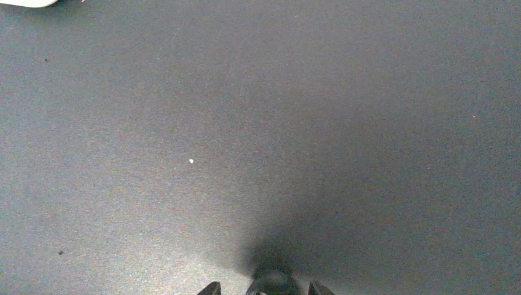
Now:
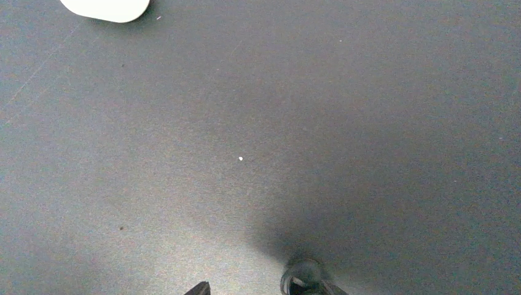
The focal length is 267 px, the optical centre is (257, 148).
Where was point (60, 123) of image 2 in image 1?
out of view
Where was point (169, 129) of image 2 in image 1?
[107, 132]
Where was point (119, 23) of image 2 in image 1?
[37, 8]
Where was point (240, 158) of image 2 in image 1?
[191, 160]
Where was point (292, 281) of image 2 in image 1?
[258, 294]
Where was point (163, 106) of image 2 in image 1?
[97, 106]
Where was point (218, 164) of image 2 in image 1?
[166, 169]
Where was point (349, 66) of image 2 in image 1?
[307, 45]
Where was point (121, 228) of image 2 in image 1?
[61, 252]
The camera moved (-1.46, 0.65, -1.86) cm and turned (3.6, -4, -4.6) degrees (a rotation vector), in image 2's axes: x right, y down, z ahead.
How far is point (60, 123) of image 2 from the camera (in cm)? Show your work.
Same point in image 1: out of view, so can't triangulate
Estimated depth ≈ 18.0 cm
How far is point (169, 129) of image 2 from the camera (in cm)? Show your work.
Same point in image 1: (107, 132)
Lens distortion: small
With the camera's turn undone = (107, 132) rotated by (-3.6, 4, 4.6) degrees = (132, 138)
Parallax in x = 132 - 169 = -37 px
Pixels from centre = 132 - 257 = -125 px
Depth = (focal length * move right - pixels from centre * move ahead) / parallax = (267 * (-1.46) - (-125) * (-1.86)) / (-37) = (-389.82 - 232.5) / (-37) = -622.32 / (-37) = 16.8 cm
